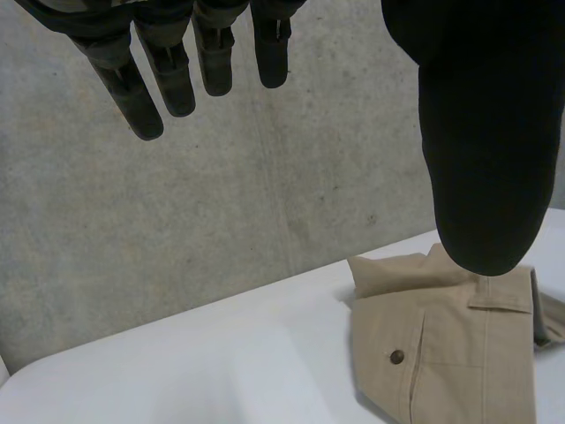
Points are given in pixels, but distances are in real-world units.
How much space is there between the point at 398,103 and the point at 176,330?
0.671 metres

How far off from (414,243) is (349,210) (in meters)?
0.180

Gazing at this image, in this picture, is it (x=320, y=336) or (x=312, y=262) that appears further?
(x=312, y=262)

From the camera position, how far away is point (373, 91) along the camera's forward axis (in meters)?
0.761

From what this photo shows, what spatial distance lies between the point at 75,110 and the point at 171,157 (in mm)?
176

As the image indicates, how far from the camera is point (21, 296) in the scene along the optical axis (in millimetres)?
619

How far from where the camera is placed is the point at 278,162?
2.373ft

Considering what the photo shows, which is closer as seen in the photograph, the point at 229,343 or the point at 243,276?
the point at 229,343

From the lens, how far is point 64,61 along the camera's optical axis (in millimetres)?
579

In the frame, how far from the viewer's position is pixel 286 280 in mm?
759

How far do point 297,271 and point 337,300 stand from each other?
0.519ft

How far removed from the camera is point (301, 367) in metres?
0.491

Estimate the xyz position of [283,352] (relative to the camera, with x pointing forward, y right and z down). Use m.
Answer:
(0.532, 0.001, 0.211)

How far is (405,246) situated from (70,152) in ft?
2.355

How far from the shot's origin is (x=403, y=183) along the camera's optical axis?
32.46 inches

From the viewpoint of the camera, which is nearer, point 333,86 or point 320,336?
point 320,336

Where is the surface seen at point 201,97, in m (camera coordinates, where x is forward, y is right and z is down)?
(0.654, -0.154, -0.222)

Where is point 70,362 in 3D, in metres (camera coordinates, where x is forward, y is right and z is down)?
(0.603, -0.375, 0.260)

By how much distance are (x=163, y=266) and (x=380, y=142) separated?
1.766 feet

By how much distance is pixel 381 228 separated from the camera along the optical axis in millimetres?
827

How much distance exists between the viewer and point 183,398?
45.5cm
